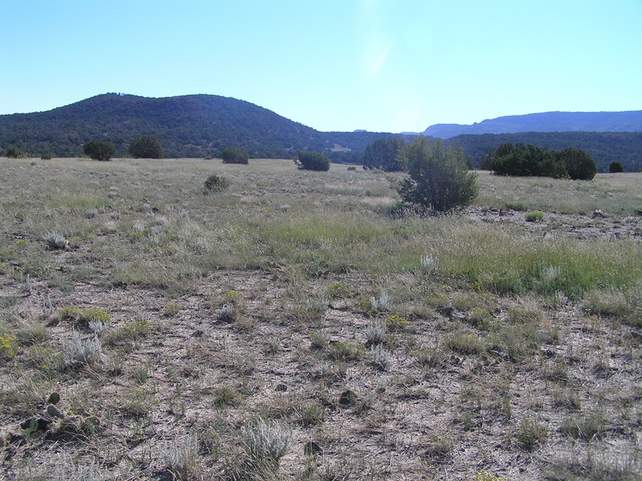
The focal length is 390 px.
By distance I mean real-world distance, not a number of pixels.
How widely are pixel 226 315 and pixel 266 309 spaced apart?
494 millimetres

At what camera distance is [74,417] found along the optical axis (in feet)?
8.92

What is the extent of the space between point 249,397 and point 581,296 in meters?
4.15

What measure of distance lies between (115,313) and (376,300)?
10.4 feet

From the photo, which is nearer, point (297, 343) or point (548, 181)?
point (297, 343)

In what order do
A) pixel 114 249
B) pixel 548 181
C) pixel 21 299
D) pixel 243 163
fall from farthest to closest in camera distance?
1. pixel 243 163
2. pixel 548 181
3. pixel 114 249
4. pixel 21 299

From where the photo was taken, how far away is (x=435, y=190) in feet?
43.0

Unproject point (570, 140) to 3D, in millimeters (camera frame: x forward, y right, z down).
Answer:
(72181, 45640, -18258)

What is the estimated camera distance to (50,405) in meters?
2.81

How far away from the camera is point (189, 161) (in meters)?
45.7

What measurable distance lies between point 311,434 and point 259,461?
1.48ft

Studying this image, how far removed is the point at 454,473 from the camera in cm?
228

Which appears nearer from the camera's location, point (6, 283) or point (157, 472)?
point (157, 472)

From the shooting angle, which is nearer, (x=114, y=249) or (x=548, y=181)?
(x=114, y=249)

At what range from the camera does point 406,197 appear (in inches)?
542

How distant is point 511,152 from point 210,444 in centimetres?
3926

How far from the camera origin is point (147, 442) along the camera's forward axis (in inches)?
101

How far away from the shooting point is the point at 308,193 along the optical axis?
1822 centimetres

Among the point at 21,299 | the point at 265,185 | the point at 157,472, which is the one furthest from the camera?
the point at 265,185

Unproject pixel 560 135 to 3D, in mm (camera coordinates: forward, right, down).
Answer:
(78183, 47523, -20894)

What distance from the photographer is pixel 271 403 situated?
2.95 metres

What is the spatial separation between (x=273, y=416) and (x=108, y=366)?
1631 mm

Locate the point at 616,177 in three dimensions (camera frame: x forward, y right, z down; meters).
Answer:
(35.91, 26.95, -5.71)
